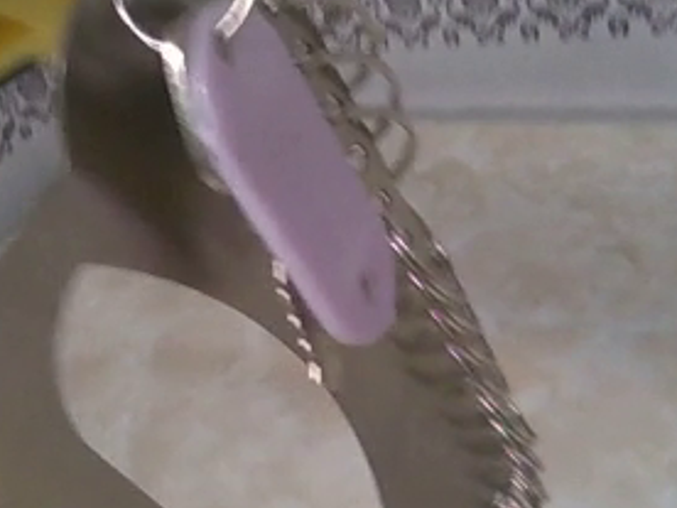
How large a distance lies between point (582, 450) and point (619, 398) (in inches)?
1.22

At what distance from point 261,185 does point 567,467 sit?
0.317m

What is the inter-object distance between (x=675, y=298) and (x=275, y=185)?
0.377 metres

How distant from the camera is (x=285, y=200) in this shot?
108 millimetres

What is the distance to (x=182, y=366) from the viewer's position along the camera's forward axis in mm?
546

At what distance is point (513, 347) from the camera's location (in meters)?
0.459

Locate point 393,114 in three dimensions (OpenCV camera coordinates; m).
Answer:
(0.038, -0.096, 0.683)

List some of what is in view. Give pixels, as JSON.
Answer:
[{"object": "keyring", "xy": [217, 20]}]

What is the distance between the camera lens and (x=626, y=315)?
449 millimetres

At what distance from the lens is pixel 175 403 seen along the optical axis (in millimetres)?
521

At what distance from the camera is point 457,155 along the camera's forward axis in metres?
0.621

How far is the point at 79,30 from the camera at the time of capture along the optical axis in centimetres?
12.1

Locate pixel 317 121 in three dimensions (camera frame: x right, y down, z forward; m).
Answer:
(-0.003, -0.015, 0.115)

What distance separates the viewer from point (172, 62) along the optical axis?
0.108 meters
